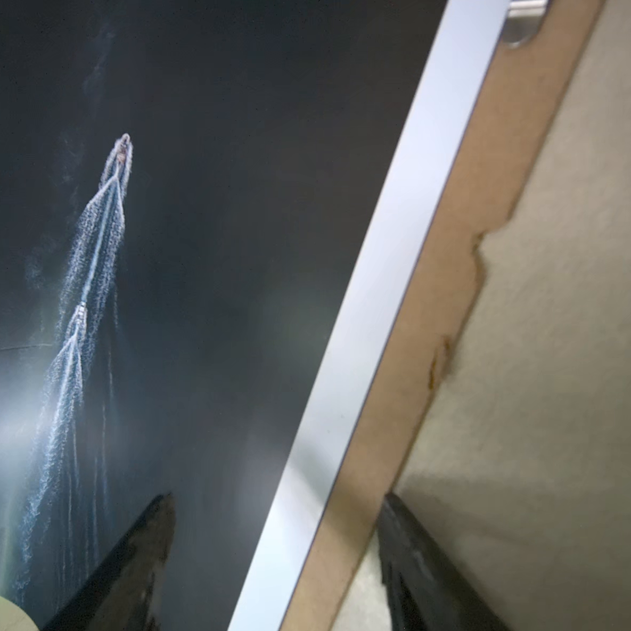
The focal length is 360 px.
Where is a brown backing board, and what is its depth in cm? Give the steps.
Location: (532, 72)
Opposite edges: (403, 302), (461, 327)
Apparent span = sqrt((461 - 403)^2 + (327 - 302)^2) = 63 px
True span ≈ 1.4 cm
Depth = focal length * true span / apparent span = 360 * 1.4 / 63 = 8.0 cm
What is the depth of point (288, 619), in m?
0.10
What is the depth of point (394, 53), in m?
0.10
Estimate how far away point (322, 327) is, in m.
0.10
